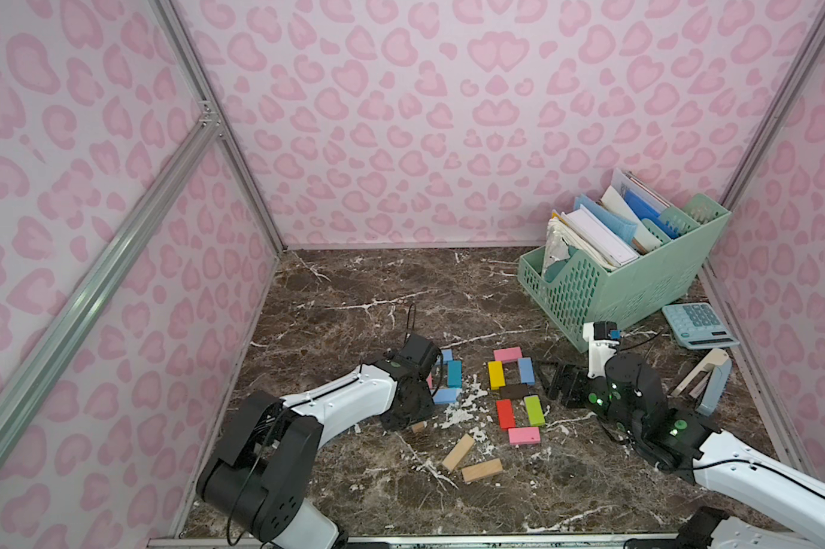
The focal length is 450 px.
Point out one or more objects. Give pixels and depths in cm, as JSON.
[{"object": "dark brown block", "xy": [509, 391], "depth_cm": 94.9}, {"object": "wooden block diagonal", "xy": [451, 461], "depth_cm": 85.9}, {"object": "red block", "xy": [506, 411], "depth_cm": 92.2}, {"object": "upright wooden block", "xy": [487, 467], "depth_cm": 84.4}, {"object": "green block", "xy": [533, 403], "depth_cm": 92.3}, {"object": "pink block", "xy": [521, 436], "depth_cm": 88.8}]
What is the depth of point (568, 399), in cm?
70.4
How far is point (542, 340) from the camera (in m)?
1.04
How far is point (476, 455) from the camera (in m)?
0.87
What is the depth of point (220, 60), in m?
0.90
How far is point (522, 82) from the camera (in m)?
0.94
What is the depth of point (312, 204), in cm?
117.4
